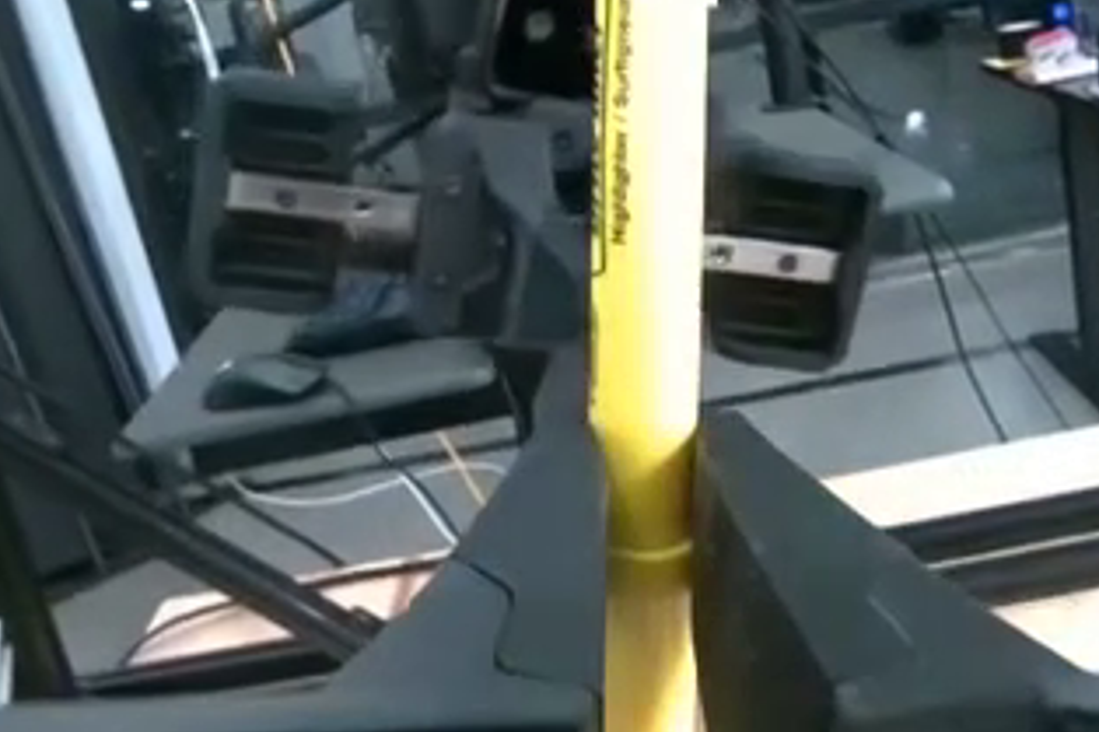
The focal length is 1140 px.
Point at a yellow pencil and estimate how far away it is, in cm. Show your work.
Position in the image: (652, 61)
Edges: (590, 273), (701, 276)
Size in the image = √((701 - 590)² + (276 - 273)²) = 111 px
True size ≈ 1.0 cm
Distance = focal length · true size / size in the image = 1140 · 1.0 / 111 = 10.3 cm
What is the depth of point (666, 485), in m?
0.102
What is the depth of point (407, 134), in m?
0.299
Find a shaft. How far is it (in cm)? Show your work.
Position in the image: (649, 394)
Edges: (589, 274), (701, 275)
Size in the image = √((701 - 589)² + (275 - 274)²) = 112 px
True size ≈ 1.0 cm
Distance = focal length · true size / size in the image = 1140 · 1.0 / 112 = 10.2 cm
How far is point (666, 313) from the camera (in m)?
0.102
